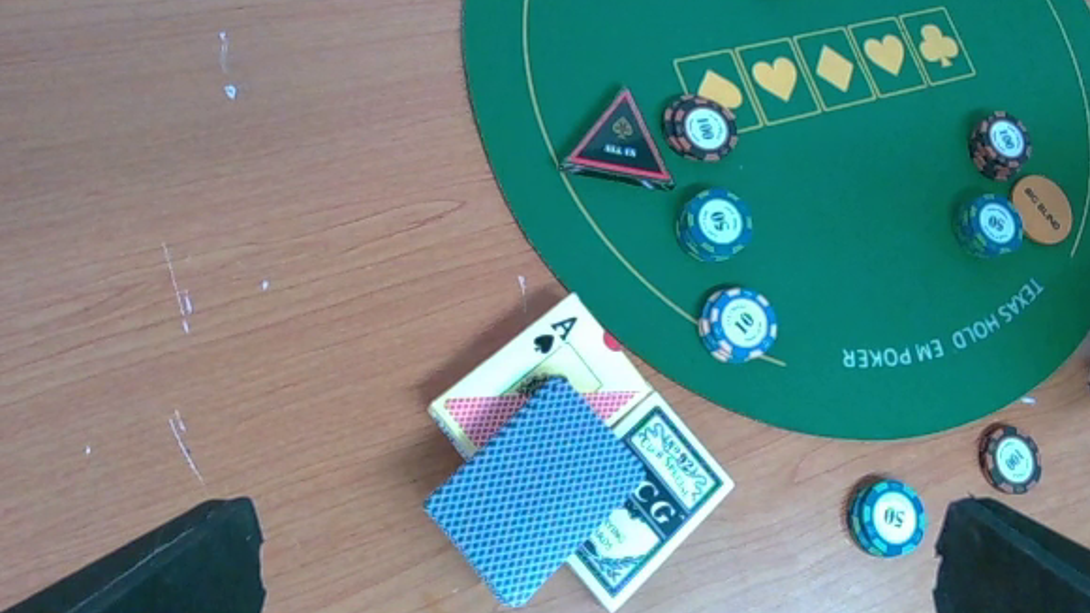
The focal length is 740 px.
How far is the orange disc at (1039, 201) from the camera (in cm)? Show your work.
True size ≈ 5.0 cm
Opposite edges: (1029, 176), (1058, 243)
Size in the image = √((1058 − 1029)² + (243 − 176)²) = 73 px
Depth = focal length × true size ÷ size in the image = 740 × 5.0 ÷ 73 = 50.7 cm
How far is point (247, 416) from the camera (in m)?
0.347
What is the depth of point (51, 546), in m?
0.315
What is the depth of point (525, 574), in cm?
32.8
